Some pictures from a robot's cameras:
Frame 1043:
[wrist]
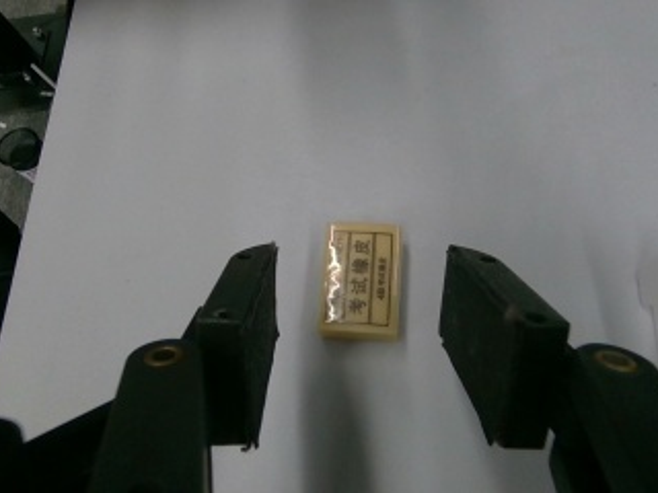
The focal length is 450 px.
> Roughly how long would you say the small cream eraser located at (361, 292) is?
Best guess, 0.033 m.
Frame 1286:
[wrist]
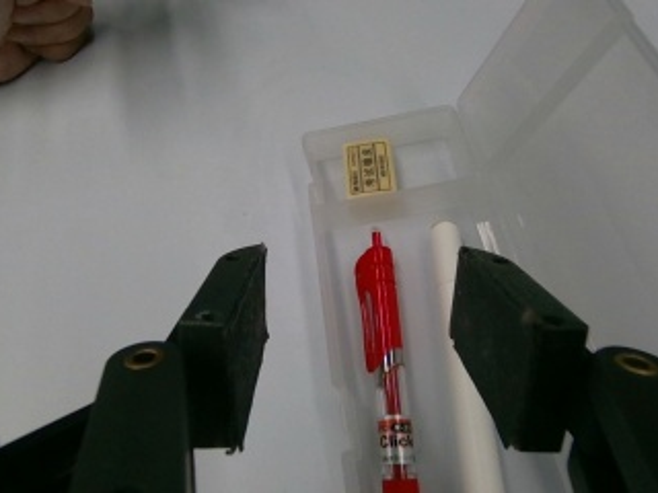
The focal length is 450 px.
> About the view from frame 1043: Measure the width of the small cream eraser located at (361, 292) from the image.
I'd estimate 0.022 m.
